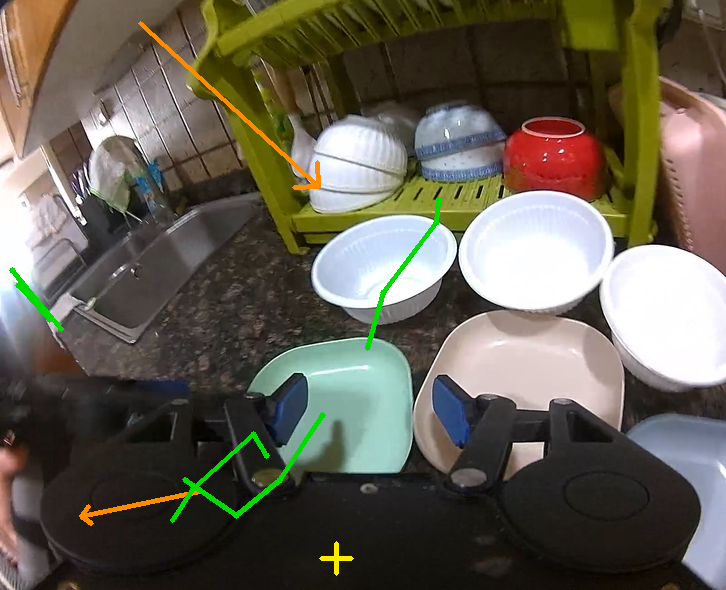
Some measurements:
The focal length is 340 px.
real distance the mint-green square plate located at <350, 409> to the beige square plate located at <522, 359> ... 13.7 cm.
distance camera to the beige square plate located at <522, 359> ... 23.6 cm.
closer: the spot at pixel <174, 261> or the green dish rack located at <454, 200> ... The green dish rack located at <454, 200>.
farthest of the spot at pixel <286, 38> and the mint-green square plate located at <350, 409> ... The spot at pixel <286, 38>.
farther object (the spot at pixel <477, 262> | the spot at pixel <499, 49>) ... The spot at pixel <499, 49>.
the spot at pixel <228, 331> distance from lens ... 37.5 cm.
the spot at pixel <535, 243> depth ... 28.1 cm.
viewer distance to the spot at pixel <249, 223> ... 61.4 cm.
